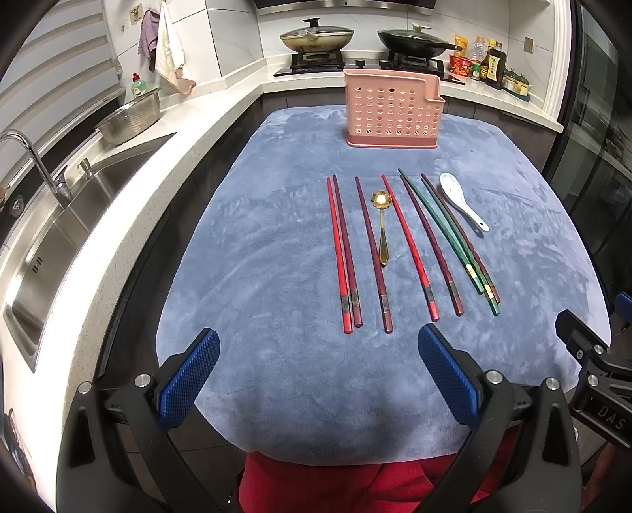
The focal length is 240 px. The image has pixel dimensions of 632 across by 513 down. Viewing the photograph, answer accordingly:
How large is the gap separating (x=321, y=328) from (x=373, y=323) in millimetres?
53

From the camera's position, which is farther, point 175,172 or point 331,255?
point 175,172

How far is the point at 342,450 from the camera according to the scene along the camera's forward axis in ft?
0.539

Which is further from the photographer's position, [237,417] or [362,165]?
[362,165]

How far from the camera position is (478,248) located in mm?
270

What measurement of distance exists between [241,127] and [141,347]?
1.981ft

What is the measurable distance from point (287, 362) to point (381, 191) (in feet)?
0.827

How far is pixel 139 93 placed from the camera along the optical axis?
600 mm

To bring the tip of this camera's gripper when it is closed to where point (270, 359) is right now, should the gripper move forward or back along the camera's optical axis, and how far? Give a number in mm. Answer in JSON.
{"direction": "forward", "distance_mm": 89}

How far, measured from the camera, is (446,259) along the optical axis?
0.871ft

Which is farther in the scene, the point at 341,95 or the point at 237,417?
the point at 341,95

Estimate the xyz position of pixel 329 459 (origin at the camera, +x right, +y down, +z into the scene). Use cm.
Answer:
(1.1, 18.4, 16.2)

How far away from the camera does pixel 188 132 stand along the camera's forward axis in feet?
1.445

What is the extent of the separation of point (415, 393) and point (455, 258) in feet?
0.550

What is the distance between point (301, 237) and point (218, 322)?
5.67 inches

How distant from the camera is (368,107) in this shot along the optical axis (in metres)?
0.360

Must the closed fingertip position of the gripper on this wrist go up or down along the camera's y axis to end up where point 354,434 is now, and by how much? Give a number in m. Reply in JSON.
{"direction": "down", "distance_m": 0.123}

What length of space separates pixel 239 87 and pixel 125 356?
2.790ft

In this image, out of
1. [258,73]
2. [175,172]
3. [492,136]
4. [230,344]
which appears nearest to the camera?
[230,344]

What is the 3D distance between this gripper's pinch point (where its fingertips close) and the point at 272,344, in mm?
119

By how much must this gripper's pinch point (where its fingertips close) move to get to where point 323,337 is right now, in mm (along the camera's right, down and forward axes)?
(7, 45, 97)

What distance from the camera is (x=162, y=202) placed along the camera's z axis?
322 mm

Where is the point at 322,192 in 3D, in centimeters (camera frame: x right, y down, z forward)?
(0.9, -9.5, 35.4)

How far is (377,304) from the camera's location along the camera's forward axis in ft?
0.799

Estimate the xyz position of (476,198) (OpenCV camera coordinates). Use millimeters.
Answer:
(258, -93, 324)

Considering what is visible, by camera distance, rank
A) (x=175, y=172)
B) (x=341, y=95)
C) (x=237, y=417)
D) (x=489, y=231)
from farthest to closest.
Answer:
(x=341, y=95)
(x=175, y=172)
(x=489, y=231)
(x=237, y=417)

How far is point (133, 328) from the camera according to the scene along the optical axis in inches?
10.08
